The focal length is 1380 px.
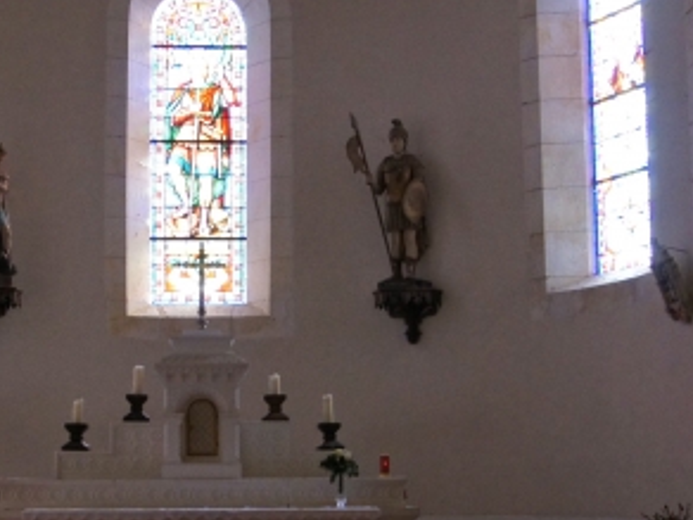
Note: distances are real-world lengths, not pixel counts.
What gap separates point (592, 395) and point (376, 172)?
2588 mm

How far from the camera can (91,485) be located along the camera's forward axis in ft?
27.4

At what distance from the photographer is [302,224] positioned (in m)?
11.5

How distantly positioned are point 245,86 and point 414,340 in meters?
2.86

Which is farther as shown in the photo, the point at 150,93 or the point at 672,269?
the point at 150,93

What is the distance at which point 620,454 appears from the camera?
991 cm

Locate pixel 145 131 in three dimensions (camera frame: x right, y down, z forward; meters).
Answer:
(-1.76, -1.12, 12.03)

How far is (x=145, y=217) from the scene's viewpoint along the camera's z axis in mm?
11916

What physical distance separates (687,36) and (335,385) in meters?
4.04

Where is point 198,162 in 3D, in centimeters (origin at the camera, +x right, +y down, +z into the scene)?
(-131, -85, 1209)

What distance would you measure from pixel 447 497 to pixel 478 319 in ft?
4.69

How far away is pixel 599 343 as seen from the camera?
10.2 metres

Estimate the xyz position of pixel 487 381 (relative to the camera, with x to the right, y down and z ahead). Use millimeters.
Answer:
(1106, 954, 10883)

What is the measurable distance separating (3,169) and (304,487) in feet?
14.0

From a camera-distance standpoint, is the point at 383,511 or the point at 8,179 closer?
the point at 383,511

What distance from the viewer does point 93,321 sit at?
11.3 m

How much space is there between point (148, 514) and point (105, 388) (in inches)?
129

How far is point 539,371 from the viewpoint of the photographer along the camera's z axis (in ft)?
34.8

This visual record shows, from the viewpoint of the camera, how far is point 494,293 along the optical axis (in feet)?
35.9

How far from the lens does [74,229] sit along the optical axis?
1138 centimetres
